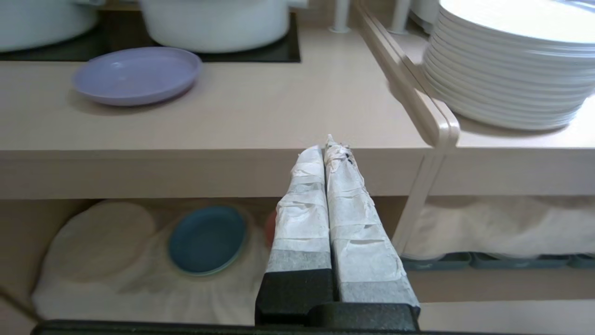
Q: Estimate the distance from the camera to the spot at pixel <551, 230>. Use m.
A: 0.706
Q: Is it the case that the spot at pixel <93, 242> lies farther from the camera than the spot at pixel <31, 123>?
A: yes
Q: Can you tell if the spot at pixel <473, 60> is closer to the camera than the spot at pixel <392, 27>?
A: yes
